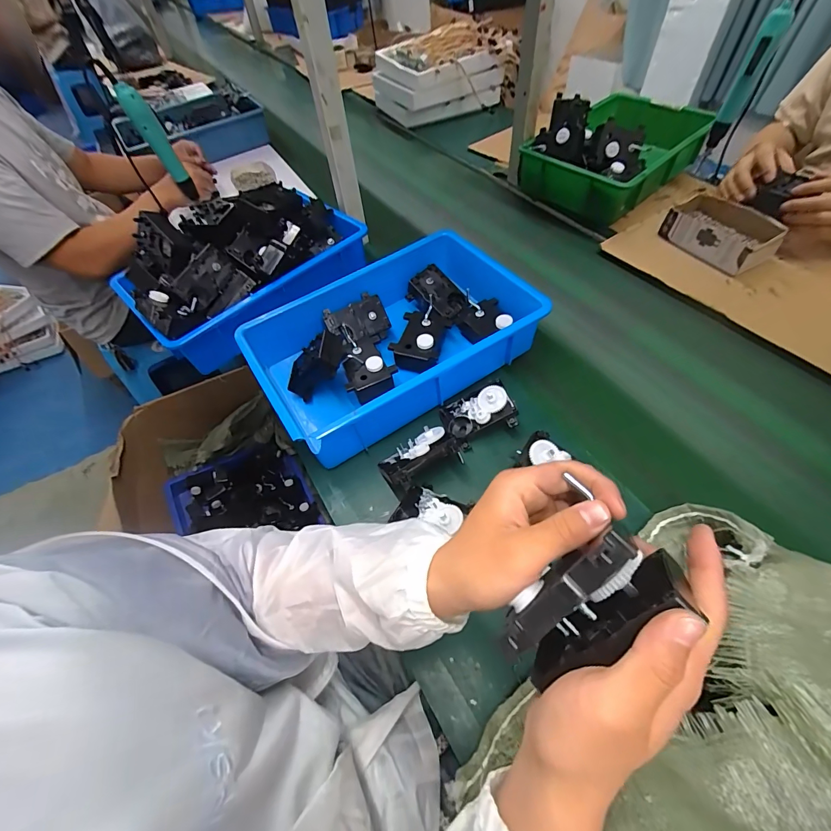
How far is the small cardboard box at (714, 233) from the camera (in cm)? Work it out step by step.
Opposite edges: (671, 208), (771, 258)
Physical span ≈ 21.1 cm
Span in pixels = √((771 − 671)² + (258 − 208)²) = 112 px
Focal length ≈ 390 px
Depth = focal length × physical span / span in pixels = 390 × 21.1 / 112 = 73.5 cm
